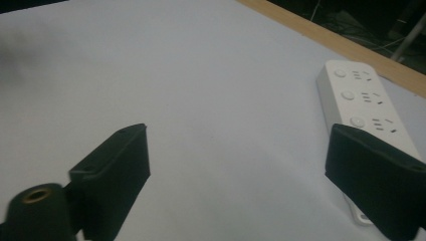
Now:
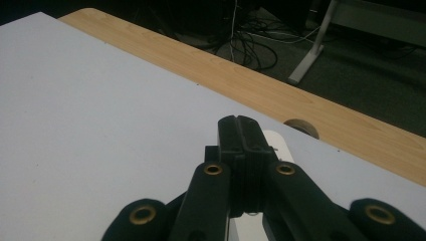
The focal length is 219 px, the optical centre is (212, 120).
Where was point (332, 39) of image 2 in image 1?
[415, 54]
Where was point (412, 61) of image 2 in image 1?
out of view
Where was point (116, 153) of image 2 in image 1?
[244, 62]
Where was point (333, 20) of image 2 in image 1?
[423, 31]
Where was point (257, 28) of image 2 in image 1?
[333, 30]
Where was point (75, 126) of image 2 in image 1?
[216, 43]
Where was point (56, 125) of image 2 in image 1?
[203, 41]
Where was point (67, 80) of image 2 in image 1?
[207, 18]
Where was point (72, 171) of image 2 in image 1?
[217, 65]
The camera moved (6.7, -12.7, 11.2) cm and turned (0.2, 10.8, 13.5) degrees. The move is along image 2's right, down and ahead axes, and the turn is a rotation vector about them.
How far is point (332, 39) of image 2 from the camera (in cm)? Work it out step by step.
In image 1: (415, 54)
Lens distortion: small
Without the rotation = (415, 54) rotated by (-0.2, -10.8, -13.5) degrees = (332, 28)
Parallax in y = 28 - 39 = -11 px
Pixels from centre = 28 - 120 = -92 px
Depth = (focal length × move down - pixels from centre × move ahead) / parallax = (219 × (-12.7) - (-92) × 11.2) / (-11) = (-2781.3 - (-1030.4)) / (-11) = -1750.9 / (-11) = 159.2 cm
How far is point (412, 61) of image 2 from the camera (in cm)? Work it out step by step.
In image 1: out of view, so can't triangulate
Depth by eye ≈ 143.2 cm
